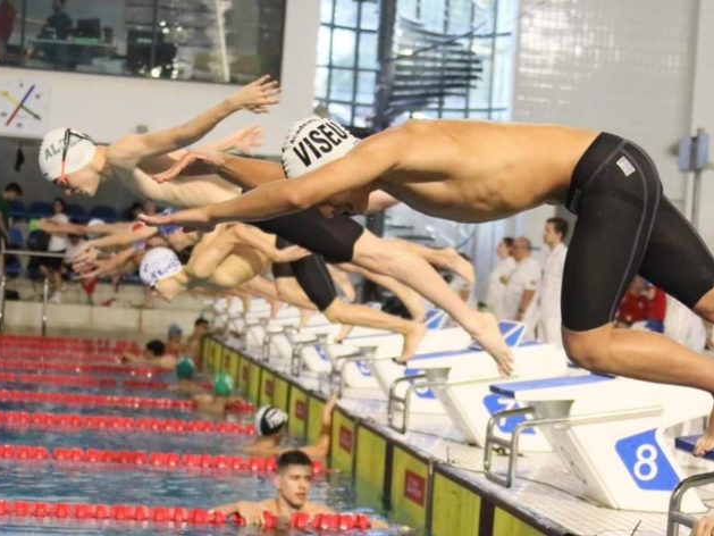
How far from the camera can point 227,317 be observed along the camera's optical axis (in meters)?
17.9

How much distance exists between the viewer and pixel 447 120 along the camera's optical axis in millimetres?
4270

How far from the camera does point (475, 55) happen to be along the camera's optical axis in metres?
21.5

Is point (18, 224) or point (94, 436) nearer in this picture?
point (94, 436)

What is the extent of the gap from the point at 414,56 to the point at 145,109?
5.89m

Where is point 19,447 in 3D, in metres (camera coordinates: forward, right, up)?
(8.37, -1.82, -0.97)

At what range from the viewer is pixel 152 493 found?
7395mm

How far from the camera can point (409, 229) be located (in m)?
22.2

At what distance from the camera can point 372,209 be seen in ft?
17.4

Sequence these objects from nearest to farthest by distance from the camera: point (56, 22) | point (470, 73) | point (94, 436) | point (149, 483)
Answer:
point (149, 483) → point (94, 436) → point (56, 22) → point (470, 73)

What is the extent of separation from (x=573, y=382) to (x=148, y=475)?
2908mm

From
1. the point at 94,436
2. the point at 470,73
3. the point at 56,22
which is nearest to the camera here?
the point at 94,436

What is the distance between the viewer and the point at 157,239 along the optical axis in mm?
12226

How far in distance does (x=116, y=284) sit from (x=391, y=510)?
45.3 ft

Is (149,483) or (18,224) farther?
(18,224)

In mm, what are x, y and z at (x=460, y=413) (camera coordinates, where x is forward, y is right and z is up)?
(7534, 512, -723)

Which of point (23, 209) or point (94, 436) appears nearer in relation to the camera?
point (94, 436)

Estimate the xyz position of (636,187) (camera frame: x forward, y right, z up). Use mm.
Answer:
(4139, 765, 219)

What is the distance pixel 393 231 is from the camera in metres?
22.3

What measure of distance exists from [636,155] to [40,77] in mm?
14506

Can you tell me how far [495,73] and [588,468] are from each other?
15.8 metres

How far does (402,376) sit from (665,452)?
306cm

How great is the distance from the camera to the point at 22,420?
997 centimetres
